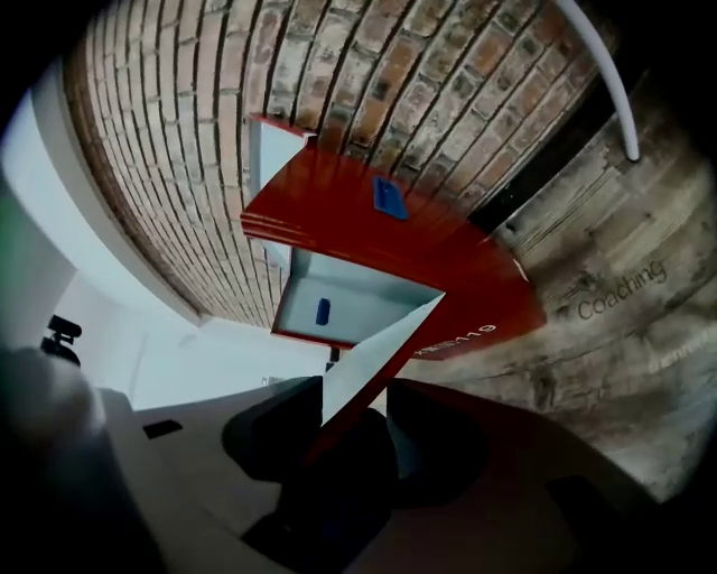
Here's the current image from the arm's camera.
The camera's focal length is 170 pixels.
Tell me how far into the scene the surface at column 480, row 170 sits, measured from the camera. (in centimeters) 25.2 cm
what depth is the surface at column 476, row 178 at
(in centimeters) 26.7 cm
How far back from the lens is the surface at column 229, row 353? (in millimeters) 1290 mm
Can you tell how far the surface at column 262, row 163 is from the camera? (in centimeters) 31.1 cm
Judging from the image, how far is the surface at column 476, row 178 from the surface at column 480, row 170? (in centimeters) 1.8 cm
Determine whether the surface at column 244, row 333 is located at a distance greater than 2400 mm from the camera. No
